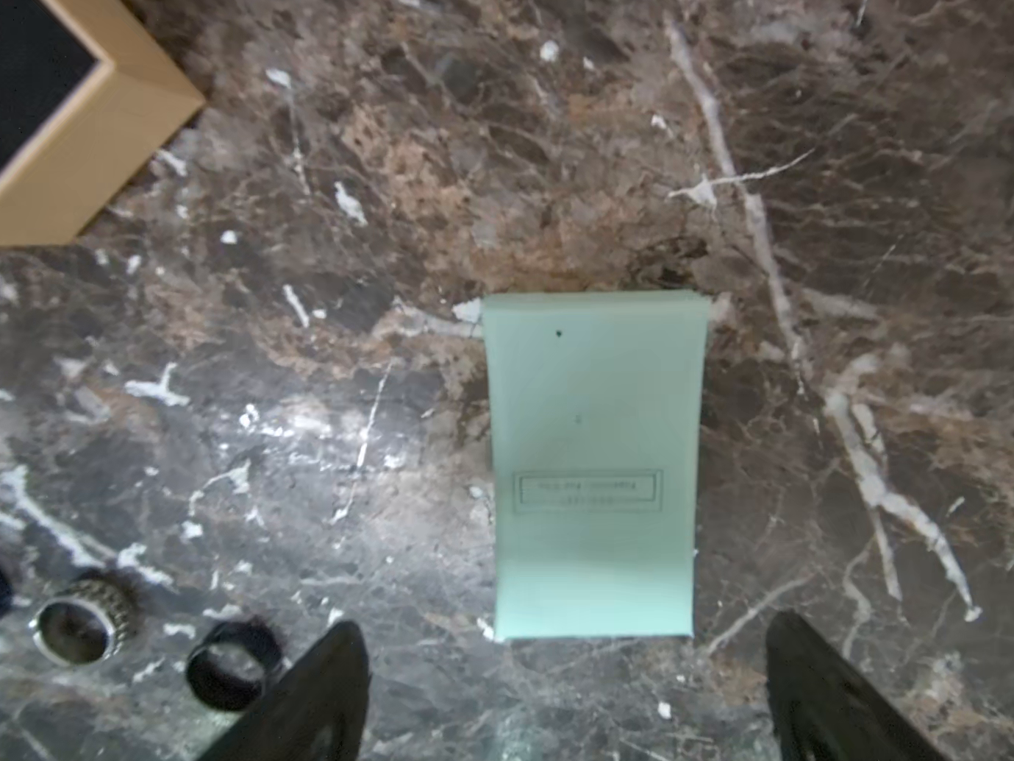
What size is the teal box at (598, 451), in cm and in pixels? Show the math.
Actual size ≈ 7.9 cm
Edges: (595, 293), (602, 636)
Apparent size = √((602 - 595)² + (636 - 293)²) = 343 px
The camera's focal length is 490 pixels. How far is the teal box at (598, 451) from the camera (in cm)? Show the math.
Distance from the camera = focal length × actual size / apparent size = 490 × 7.9 / 343 = 11.3 cm
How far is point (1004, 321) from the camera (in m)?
0.126
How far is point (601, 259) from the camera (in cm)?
12.2
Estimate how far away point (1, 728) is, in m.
0.146
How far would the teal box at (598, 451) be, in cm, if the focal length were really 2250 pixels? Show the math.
Distance from the camera = focal length × actual size / apparent size = 2250 × 7.9 / 343 = 51.8 cm
